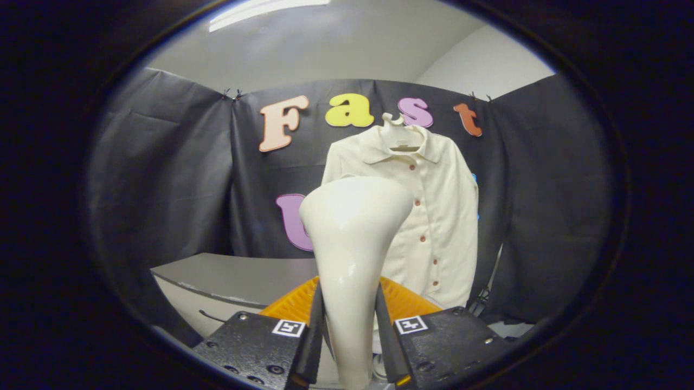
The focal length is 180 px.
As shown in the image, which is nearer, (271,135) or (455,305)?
(455,305)

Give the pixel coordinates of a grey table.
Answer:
(233,276)

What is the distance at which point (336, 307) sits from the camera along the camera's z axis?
0.10 metres

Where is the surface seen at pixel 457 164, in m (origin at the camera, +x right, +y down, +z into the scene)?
(0.309, -0.126, 0.439)

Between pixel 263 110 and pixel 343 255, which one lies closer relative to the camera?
pixel 343 255

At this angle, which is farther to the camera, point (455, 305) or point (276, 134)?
point (276, 134)

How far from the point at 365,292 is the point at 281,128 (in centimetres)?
77.7

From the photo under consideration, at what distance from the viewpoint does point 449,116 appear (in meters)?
0.80

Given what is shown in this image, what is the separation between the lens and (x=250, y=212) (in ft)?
2.17

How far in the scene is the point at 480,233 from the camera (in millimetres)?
747

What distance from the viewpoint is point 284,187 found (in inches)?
26.84

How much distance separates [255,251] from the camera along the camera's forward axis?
2.163ft

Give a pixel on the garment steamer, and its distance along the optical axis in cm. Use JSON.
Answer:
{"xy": [352, 243], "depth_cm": 11.5}

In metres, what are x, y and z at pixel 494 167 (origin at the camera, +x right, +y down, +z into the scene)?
(0.851, -0.234, 0.775)

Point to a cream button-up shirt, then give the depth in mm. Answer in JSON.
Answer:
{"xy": [439, 217], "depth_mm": 404}

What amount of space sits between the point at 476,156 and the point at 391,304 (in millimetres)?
1052

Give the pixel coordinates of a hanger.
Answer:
(400,136)

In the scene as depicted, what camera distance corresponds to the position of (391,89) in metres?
0.79

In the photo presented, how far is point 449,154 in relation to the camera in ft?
1.47

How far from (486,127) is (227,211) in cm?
154.3

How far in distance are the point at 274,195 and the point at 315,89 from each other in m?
0.63
